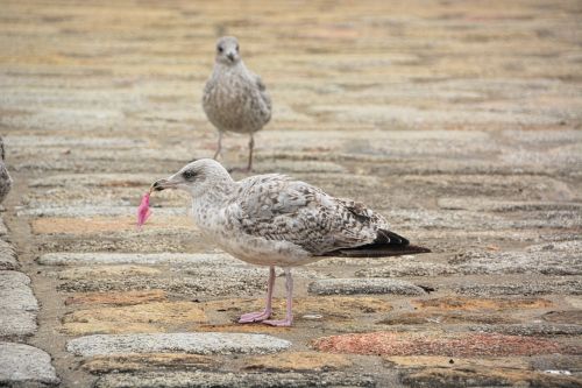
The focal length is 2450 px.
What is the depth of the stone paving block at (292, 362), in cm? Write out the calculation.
Endpoints: (247, 361), (352, 361)
Actual span ≈ 36.4 cm
Apparent span = 352 - 247 = 105 px
Distance from the camera = focal length * actual span / apparent span = 2450 * 36.4 / 105 = 849.3 cm
